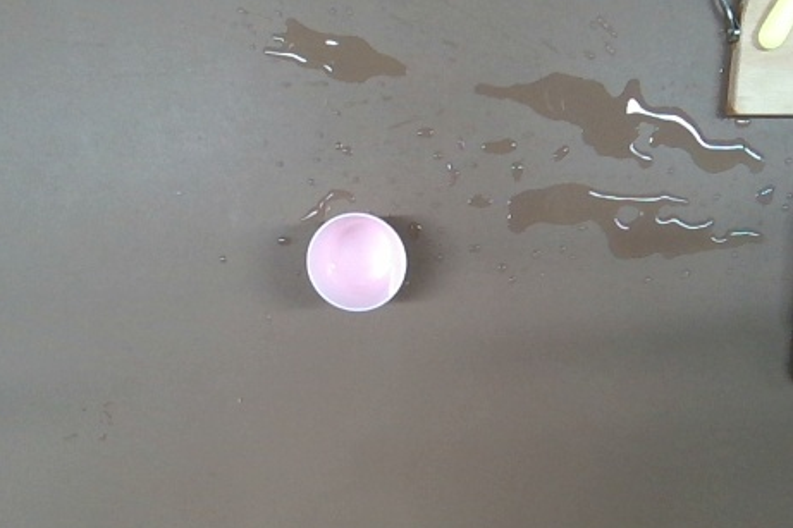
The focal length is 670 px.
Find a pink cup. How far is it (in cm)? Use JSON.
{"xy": [355, 251], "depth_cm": 56.0}
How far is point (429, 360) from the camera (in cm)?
62.2
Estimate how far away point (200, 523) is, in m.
0.665
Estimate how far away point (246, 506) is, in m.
0.660
